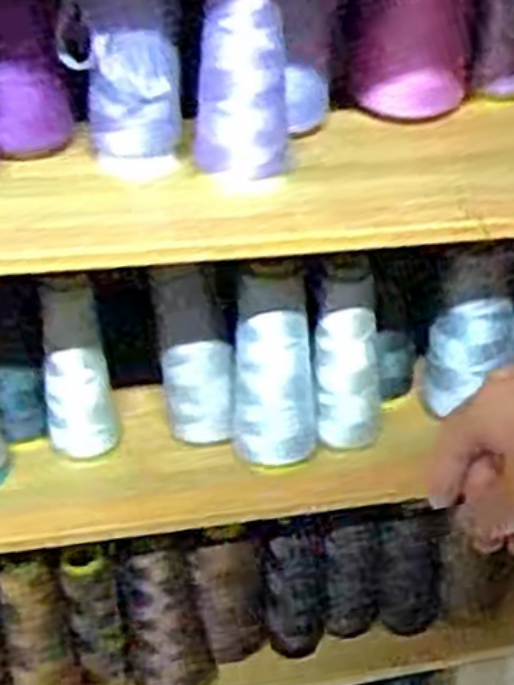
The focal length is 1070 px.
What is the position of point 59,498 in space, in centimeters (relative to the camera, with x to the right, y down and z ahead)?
(-9.9, 7.9, 53.7)

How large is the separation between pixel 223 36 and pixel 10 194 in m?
0.112

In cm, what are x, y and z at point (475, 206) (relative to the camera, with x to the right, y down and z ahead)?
(9.4, -5.8, 46.8)

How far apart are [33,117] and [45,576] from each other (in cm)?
23.9

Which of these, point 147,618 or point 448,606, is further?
point 448,606

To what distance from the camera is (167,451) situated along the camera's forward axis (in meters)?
0.583

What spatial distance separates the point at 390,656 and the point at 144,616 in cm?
16.5

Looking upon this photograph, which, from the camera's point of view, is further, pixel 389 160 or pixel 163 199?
pixel 389 160

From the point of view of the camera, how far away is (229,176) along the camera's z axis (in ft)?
1.587

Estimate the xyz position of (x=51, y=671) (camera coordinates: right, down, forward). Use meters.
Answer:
(-0.119, 0.189, 0.600)

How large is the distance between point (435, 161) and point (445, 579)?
26.8cm

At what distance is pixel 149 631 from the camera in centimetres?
59.9

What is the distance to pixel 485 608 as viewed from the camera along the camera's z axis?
25.97 inches

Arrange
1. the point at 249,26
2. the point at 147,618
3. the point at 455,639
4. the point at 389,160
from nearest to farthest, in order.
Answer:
the point at 249,26
the point at 389,160
the point at 147,618
the point at 455,639

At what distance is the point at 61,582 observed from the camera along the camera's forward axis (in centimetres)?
57.7

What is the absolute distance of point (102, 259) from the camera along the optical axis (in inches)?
17.06

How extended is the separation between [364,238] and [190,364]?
0.149 metres

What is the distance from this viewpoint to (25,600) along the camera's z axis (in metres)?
0.576

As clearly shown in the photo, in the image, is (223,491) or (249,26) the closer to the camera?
(249,26)

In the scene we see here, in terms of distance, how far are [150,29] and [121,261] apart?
0.100 m

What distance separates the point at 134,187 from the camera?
0.484 meters

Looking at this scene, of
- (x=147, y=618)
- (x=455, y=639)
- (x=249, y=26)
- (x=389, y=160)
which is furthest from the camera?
(x=455, y=639)

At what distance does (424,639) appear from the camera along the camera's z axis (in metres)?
0.659
